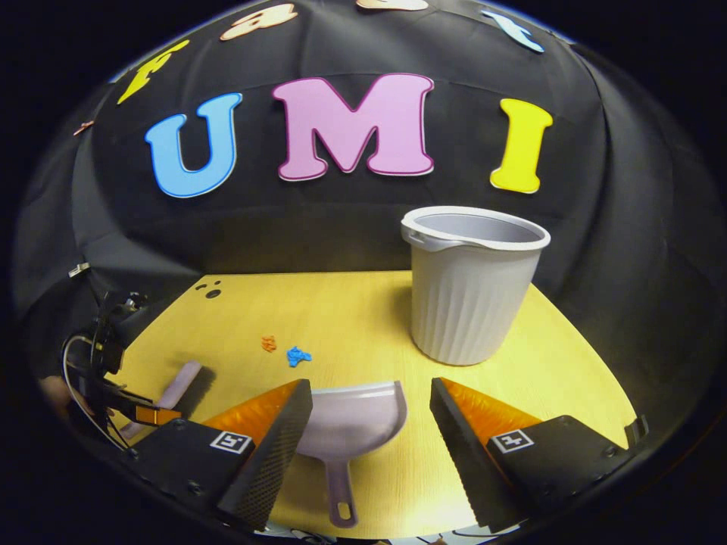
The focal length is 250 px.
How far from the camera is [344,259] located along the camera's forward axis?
0.670 metres

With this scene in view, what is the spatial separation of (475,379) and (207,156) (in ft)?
2.629

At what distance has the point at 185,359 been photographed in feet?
1.229

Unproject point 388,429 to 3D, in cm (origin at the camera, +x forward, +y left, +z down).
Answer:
(25.8, -3.2, 23.6)

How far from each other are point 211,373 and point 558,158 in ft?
3.198

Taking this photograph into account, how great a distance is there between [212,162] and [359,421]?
70.0 centimetres

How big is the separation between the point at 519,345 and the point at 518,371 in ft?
0.240

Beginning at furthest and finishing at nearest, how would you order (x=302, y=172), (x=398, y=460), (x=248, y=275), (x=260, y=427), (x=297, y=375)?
1. (x=248, y=275)
2. (x=302, y=172)
3. (x=297, y=375)
4. (x=398, y=460)
5. (x=260, y=427)

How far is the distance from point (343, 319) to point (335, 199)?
31.7cm

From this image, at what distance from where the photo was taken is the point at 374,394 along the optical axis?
1.036 ft

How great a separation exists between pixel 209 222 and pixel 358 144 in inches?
18.86

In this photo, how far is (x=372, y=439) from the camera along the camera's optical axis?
0.802 feet

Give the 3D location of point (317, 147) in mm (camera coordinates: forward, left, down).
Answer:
(467, 103, -314)

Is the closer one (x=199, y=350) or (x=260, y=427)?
(x=260, y=427)

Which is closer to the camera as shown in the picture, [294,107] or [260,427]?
[260,427]

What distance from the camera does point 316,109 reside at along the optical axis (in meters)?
0.404

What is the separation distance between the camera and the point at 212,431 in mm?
63

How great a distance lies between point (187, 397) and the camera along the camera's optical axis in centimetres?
28.7

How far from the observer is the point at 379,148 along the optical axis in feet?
1.528

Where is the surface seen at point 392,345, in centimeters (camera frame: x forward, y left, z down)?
(42.5, -5.3, 15.2)

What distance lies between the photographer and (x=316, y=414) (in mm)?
286

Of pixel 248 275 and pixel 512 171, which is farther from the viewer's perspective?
pixel 248 275

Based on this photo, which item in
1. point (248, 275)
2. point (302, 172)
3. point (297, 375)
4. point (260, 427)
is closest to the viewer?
point (260, 427)
